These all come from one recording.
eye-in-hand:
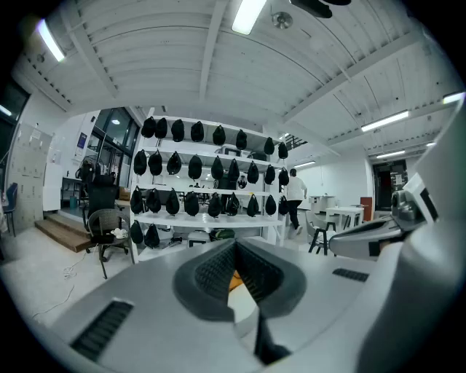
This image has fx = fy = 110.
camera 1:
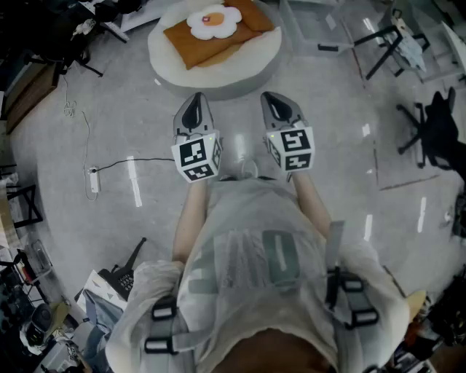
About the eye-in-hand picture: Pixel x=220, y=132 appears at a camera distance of 4.0 feet.
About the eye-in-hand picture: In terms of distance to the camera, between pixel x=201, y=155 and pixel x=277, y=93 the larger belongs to pixel x=277, y=93.
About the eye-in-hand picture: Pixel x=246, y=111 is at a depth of 7.0 feet.
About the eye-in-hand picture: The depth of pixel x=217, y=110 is 6.6 feet.
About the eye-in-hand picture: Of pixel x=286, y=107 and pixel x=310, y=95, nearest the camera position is pixel x=310, y=95.
